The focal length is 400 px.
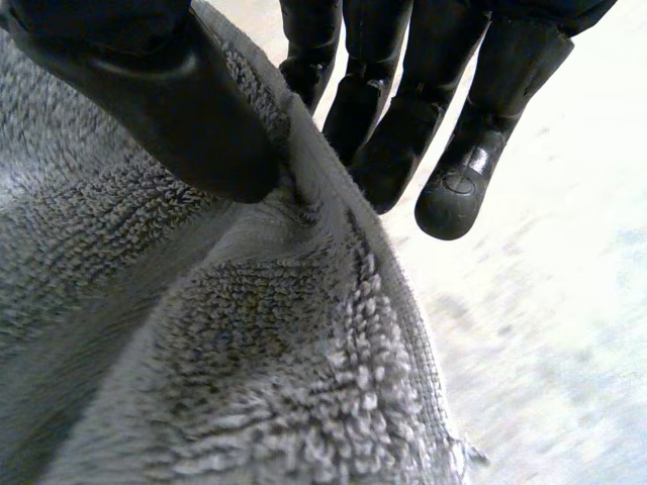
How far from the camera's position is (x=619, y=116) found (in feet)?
2.015

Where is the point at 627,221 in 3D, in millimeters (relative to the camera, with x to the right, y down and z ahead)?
(448, -25, 574)

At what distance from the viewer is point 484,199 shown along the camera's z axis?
588mm

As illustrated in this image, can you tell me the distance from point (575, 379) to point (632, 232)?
0.754ft

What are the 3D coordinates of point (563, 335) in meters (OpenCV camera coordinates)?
(0.333, 0.132, 0.539)

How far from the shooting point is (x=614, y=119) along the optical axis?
613 millimetres

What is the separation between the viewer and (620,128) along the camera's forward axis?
1.997 feet

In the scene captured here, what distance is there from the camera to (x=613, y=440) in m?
0.508

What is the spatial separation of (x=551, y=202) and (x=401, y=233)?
0.229 m

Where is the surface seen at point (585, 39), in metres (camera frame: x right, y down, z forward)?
(0.439, -0.329, 0.650)

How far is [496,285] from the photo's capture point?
0.557 m

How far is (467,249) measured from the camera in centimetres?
57.0

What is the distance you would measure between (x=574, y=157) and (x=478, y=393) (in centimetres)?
38.2

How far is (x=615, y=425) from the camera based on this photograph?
51.1cm

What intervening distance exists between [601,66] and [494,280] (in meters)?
0.404

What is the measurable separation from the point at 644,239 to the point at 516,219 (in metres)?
0.182

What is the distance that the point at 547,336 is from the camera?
540mm

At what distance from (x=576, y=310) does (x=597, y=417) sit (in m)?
0.138
